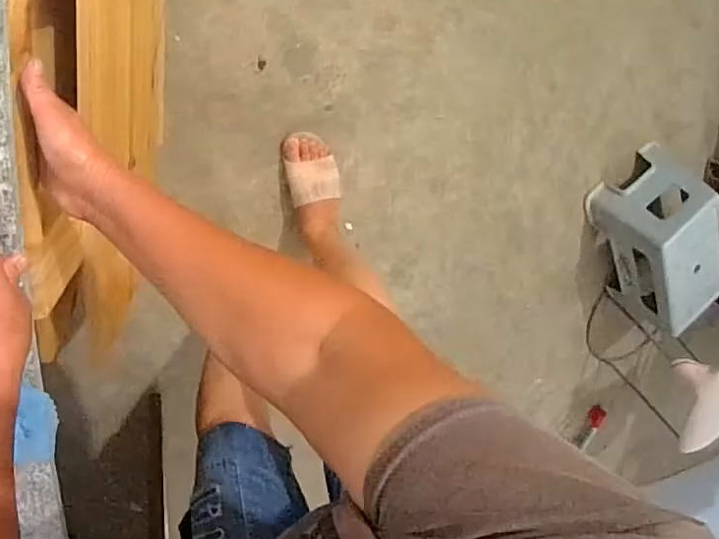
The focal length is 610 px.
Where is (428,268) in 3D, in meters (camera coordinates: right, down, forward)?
(0.155, -0.001, 1.350)

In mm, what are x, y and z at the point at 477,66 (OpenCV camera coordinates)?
(249, -383, 1139)

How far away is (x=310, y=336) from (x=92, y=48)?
0.383 m

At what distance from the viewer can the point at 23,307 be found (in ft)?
1.277

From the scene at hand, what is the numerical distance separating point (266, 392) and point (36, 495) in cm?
37.6

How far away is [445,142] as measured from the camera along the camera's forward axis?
1.212m

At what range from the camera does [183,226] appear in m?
0.390

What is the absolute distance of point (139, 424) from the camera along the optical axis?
1293 millimetres

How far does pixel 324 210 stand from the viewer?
108.8cm

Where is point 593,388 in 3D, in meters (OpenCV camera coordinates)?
(0.745, 0.363, 1.769)

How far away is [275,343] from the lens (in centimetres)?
36.8

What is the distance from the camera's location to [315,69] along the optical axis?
1038mm

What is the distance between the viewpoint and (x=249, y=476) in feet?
2.410

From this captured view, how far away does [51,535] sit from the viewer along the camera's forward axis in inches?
23.71
